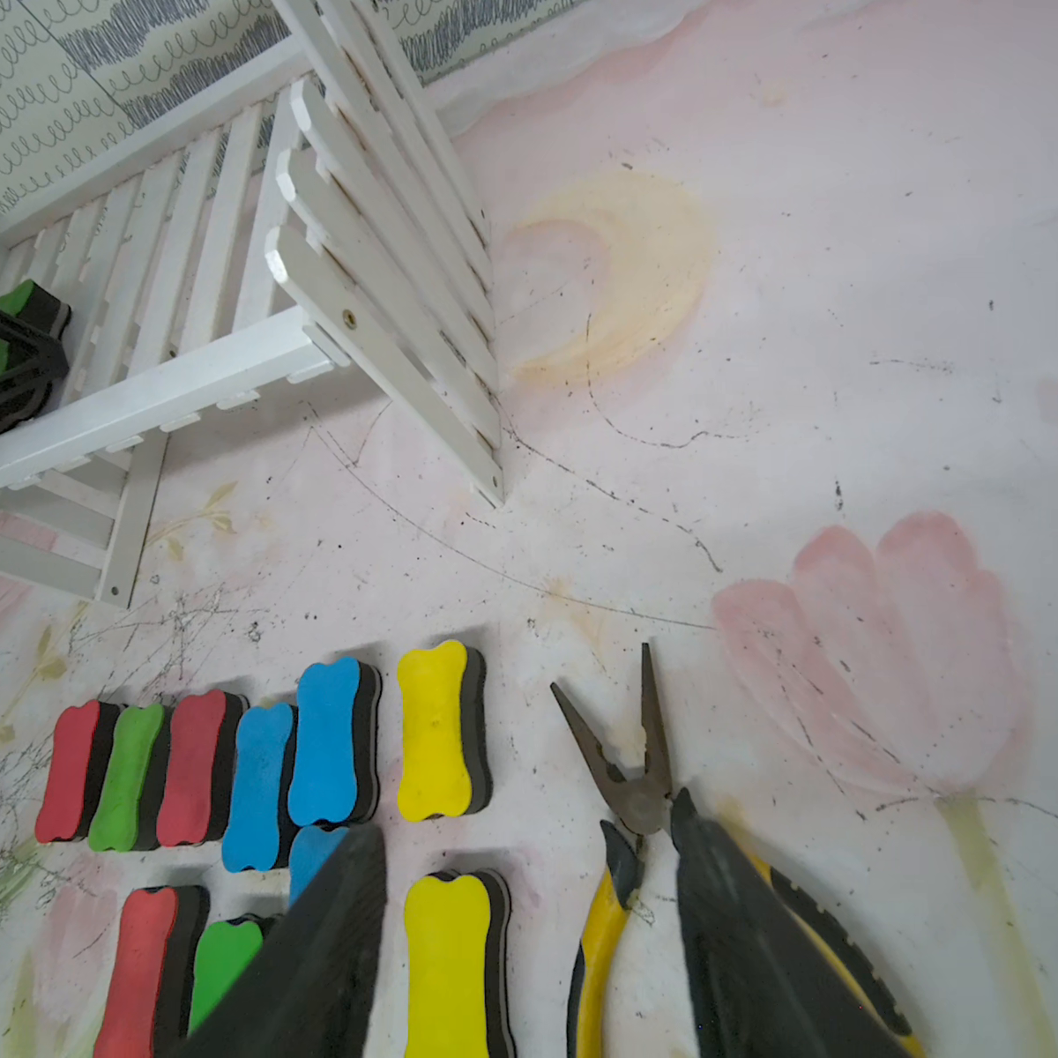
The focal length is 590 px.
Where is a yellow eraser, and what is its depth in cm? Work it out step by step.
Pixel: (442, 677)
Edges: (403, 731), (483, 730)
Size in the image = √((483 − 403)² + (731 − 730)²) = 80 px
Real size ≈ 3.7 cm
Depth = focal length × real size ÷ size in the image = 590 × 3.7 ÷ 80 = 27.3 cm
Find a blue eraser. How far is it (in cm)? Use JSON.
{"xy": [260, 828], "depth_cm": 28.5}
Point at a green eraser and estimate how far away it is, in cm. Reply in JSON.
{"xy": [124, 821], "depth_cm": 31.8}
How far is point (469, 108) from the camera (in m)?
0.476
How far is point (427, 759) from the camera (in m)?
0.262
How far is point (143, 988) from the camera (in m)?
0.279
